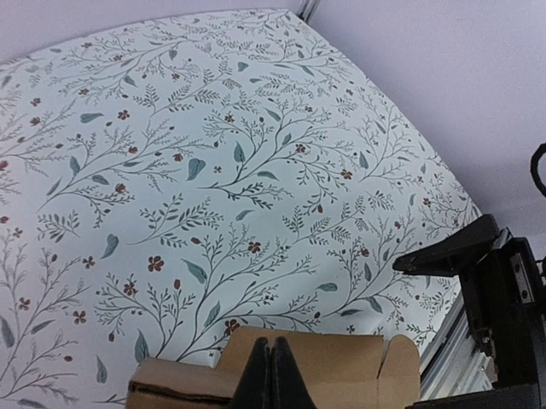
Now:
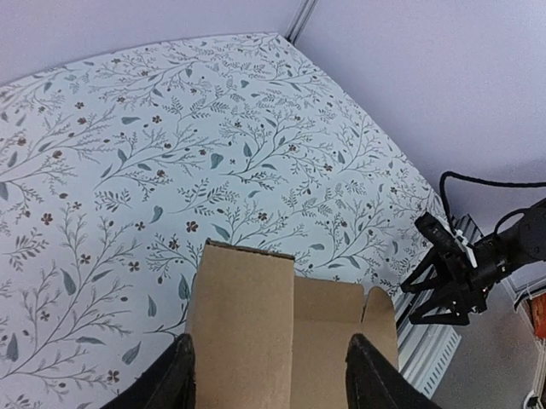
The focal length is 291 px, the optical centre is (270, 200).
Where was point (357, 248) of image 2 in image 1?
[381, 285]
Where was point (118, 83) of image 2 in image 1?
[84, 71]
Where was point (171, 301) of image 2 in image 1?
[125, 365]
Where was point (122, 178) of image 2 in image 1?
[71, 196]
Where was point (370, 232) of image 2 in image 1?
hidden
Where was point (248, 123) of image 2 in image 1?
[243, 117]
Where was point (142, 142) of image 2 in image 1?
[101, 146]
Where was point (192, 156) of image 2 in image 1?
[163, 163]
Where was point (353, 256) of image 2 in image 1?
[375, 297]
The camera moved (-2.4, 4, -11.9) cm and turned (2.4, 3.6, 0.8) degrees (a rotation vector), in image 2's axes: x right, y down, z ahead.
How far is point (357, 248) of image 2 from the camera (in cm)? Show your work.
Same point in image 1: (381, 285)
Lens distortion: too large to triangulate
Estimated depth: about 45.6 cm
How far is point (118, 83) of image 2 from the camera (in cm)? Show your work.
Same point in image 1: (84, 71)
Lens distortion: too large to triangulate
Estimated depth: about 45.4 cm
